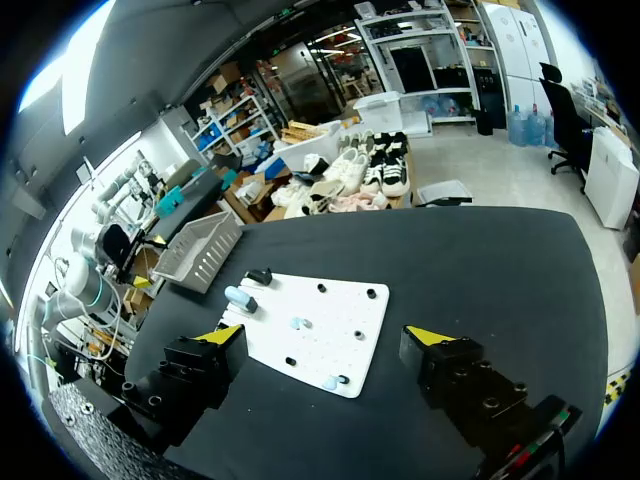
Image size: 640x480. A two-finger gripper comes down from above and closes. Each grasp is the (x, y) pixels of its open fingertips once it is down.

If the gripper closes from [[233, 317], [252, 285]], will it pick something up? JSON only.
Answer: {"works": true}

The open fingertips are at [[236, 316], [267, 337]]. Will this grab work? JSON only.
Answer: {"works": false, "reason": "misses"}

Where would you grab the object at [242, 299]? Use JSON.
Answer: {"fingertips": [[238, 312], [249, 290]]}

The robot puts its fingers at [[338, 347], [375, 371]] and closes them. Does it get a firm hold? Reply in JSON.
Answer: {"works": false, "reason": "misses"}

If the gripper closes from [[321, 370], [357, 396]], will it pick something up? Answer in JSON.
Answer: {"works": true}

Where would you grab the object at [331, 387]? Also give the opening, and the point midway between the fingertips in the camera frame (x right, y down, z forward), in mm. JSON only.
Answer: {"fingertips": [[325, 374], [352, 391]], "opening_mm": 41, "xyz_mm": [16, 153, 211]}

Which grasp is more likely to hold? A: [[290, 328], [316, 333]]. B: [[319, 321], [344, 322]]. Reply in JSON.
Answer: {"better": "A", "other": "misses"}

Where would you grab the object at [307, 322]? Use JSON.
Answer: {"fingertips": [[300, 349], [309, 307]]}

